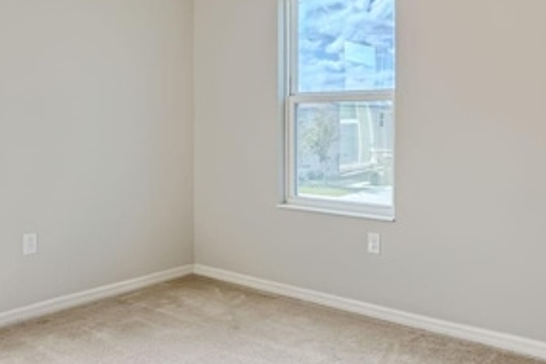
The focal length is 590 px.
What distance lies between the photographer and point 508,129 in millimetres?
3002

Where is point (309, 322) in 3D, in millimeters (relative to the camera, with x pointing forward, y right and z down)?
(3506, 218, 814)

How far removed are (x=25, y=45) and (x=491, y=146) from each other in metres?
2.72

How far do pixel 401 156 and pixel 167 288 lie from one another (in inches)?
75.3

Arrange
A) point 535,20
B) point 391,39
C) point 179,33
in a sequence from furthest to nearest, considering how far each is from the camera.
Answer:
1. point 179,33
2. point 391,39
3. point 535,20

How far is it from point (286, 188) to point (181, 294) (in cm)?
101

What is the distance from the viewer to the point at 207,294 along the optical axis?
4073 mm

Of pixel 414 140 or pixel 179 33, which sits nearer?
pixel 414 140

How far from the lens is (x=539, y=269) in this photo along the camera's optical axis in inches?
117

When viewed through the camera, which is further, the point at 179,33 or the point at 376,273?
the point at 179,33

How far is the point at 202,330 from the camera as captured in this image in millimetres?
3404

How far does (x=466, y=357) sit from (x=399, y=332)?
0.44m

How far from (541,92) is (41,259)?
9.84ft

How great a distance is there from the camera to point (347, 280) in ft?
12.2

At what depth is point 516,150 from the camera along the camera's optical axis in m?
2.99

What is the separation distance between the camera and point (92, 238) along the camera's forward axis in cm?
393

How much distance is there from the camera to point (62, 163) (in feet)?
12.2

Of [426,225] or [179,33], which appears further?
[179,33]

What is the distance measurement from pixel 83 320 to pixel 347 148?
6.28 feet

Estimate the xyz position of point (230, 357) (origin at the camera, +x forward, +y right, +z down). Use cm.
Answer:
(304, -21, 87)

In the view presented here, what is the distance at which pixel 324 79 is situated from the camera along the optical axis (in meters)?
3.84

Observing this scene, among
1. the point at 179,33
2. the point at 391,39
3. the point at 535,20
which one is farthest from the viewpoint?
the point at 179,33

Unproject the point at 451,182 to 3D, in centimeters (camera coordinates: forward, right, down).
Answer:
(323, 99, 0)
